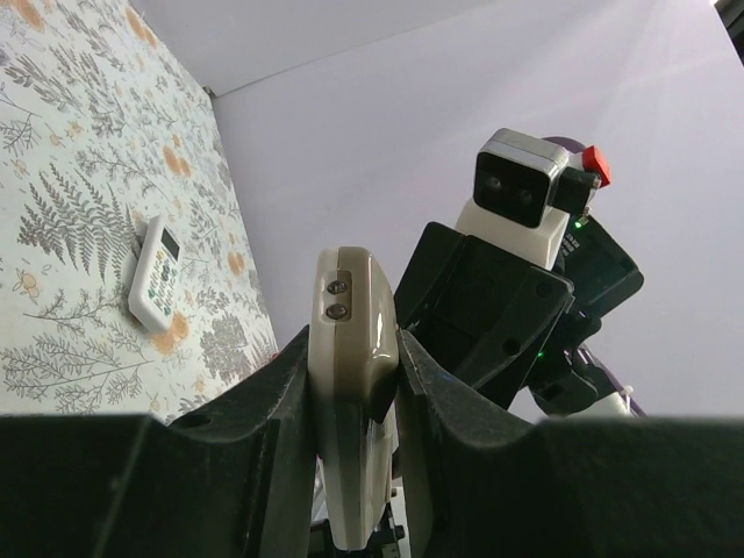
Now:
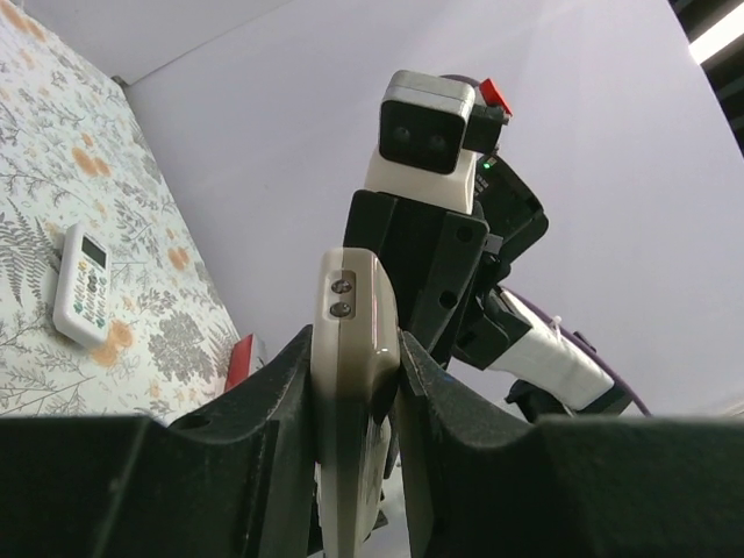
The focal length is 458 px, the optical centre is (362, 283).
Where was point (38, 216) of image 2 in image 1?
[128, 203]
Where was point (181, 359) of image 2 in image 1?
[226, 360]
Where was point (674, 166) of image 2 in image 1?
[742, 248]
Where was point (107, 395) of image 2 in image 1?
[160, 381]
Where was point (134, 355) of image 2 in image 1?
[187, 347]
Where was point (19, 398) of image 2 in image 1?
[90, 367]
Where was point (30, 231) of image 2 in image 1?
[120, 216]
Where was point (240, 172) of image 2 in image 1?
[304, 191]
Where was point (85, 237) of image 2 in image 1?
[165, 229]
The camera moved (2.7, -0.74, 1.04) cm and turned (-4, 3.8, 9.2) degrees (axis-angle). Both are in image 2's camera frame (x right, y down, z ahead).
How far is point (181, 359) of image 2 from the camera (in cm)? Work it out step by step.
In image 1: (226, 360)
Lens distortion: small
Without the rotation = (226, 360) rotated by (4, -3.8, -9.2) degrees = (206, 352)
Disparity in x = 206 - 181 = 25 px
Pixels from centre = 206 - 362 = -156 px
Depth = (focal length · move right - pixels from centre · move ahead) / disparity = (458 · 2.7 - (-156) · 1.04) / 25 = (1236.6 - (-162.24)) / 25 = 1398.84 / 25 = 56.0 cm
